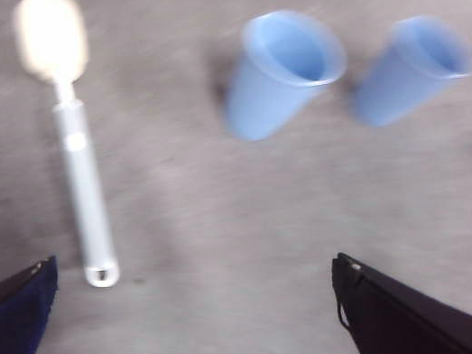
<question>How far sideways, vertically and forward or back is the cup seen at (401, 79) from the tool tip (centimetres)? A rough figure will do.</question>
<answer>21 cm to the right, 3 cm up and 32 cm forward.</answer>
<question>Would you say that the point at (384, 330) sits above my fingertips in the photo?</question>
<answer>No.</answer>
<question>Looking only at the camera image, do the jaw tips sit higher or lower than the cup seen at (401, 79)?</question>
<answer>Lower.</answer>
